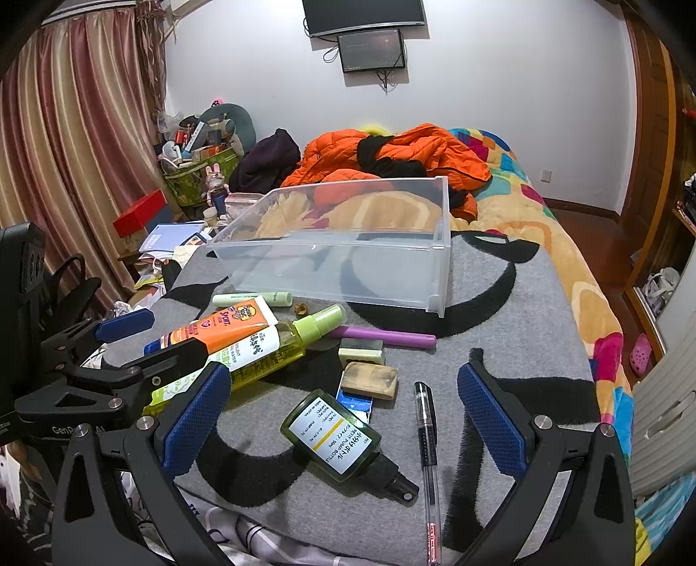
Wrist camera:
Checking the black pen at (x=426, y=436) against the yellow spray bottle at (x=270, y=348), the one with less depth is the black pen.
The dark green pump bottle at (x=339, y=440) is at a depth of 13.4 centimetres.
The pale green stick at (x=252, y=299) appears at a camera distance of 27.1 centimetres.
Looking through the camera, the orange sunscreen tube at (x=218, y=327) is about 22.7 centimetres away.
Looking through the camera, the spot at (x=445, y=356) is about 20.9 centimetres away.
